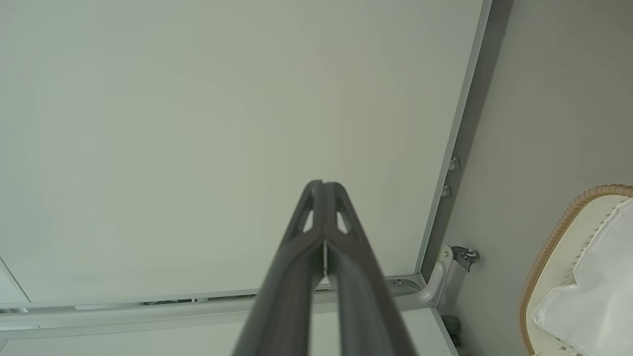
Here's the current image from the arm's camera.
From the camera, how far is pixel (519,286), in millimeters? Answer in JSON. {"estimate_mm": 684}
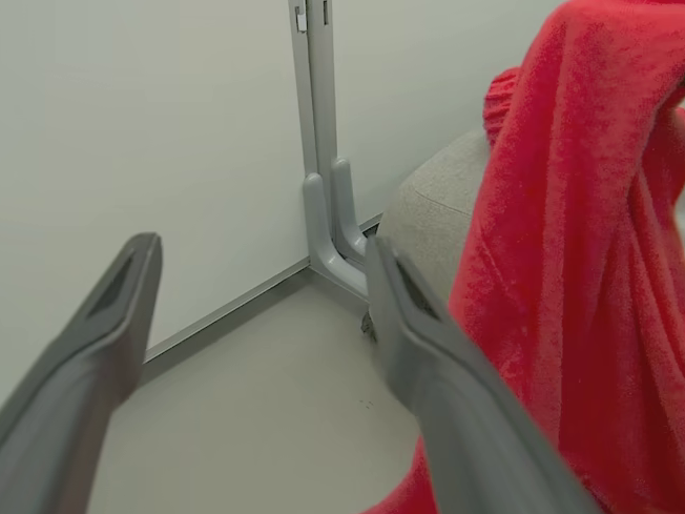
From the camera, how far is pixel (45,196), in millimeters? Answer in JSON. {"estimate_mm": 544}
